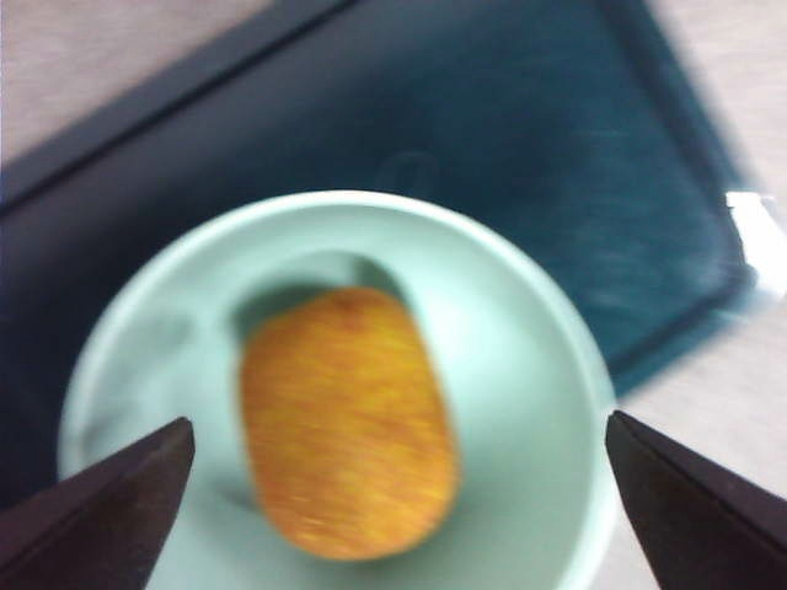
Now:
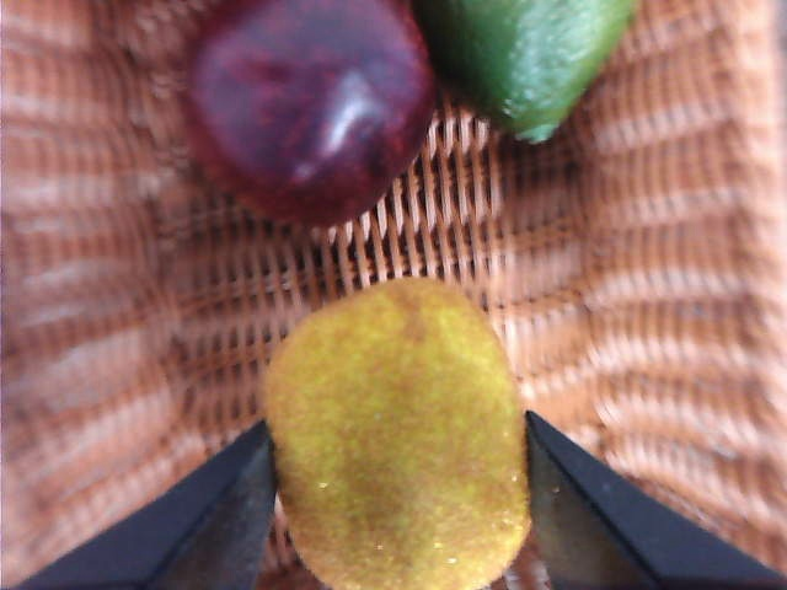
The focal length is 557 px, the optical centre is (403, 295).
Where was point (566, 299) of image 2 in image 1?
out of view
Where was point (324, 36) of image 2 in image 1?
out of view
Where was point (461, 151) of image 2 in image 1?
out of view
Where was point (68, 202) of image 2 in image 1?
out of view
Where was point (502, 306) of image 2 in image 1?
out of view
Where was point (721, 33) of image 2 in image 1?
out of view
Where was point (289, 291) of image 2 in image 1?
out of view
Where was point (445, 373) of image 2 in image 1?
moved
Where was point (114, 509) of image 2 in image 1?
out of view
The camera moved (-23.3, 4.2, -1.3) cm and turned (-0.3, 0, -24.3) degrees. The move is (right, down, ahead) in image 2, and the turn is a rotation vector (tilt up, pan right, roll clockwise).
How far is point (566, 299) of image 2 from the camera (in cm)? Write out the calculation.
In image 1: out of view, so can't triangulate
Depth by eye: about 18.3 cm
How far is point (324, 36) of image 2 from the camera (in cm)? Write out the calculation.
In image 1: out of view, so can't triangulate
Depth by eye: about 11.9 cm
